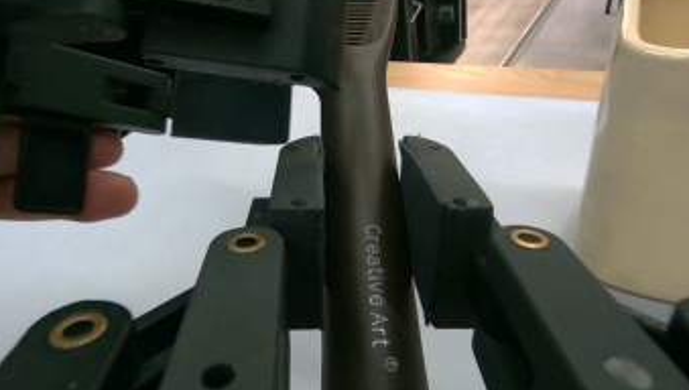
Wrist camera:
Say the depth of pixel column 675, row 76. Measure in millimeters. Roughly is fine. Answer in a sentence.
From where the picture was taken, pixel column 675, row 76 is about 132 mm away.

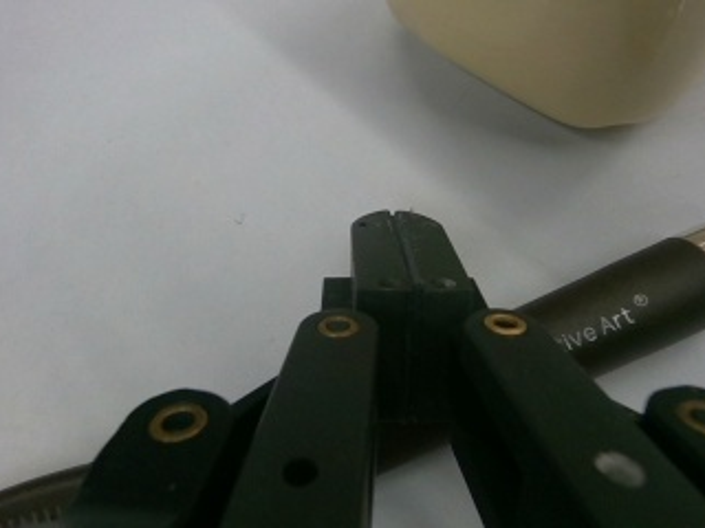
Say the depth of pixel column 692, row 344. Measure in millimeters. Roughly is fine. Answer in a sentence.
From where the picture was taken, pixel column 692, row 344 is about 98 mm away.

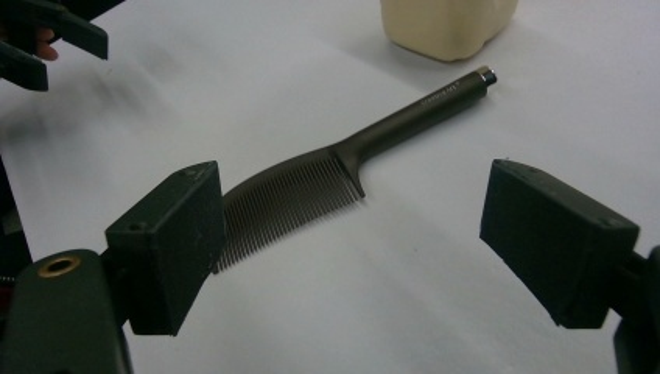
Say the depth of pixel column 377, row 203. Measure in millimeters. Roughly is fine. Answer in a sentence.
From where the picture was taken, pixel column 377, row 203 is about 206 mm away.

